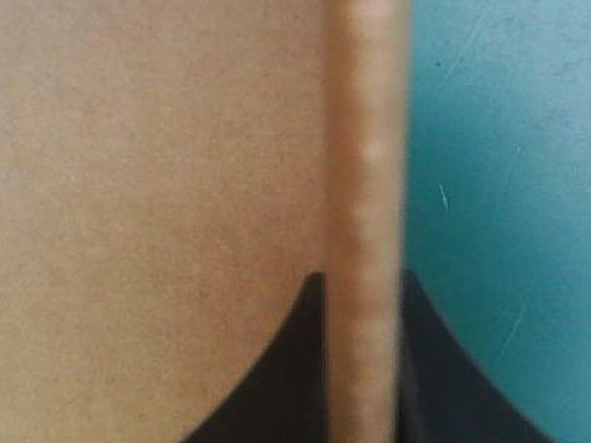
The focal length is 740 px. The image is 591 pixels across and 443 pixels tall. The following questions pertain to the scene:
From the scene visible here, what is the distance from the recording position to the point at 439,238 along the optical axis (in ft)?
1.00

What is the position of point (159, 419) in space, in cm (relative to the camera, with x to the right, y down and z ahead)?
(-3.2, 4.6, 18.6)

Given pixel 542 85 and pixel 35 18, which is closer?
pixel 35 18

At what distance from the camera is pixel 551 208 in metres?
0.29

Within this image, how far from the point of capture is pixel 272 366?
92mm

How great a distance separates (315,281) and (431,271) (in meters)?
0.20

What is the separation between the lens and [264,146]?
6.33 inches

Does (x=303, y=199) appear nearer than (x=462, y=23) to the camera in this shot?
Yes

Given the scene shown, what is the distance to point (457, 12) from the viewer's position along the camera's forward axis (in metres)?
0.30

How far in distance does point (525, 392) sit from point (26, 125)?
21.4cm

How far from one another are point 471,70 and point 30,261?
7.64 inches

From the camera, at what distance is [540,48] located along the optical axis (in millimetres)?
290

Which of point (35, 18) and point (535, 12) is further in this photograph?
point (535, 12)

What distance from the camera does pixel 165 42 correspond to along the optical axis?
155 millimetres

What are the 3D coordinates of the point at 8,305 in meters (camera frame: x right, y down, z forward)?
(-0.065, 0.018, 0.180)

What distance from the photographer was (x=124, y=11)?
15.3cm

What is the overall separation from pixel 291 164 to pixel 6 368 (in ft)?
0.27

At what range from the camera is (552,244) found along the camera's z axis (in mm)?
290

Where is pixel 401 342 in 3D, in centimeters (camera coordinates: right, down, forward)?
(1.4, 1.5, 9.7)

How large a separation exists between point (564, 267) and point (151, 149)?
188mm

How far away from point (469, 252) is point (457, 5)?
0.338ft

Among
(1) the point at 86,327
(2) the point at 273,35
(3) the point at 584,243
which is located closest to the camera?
(2) the point at 273,35

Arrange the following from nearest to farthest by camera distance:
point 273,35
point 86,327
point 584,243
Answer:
point 273,35
point 86,327
point 584,243
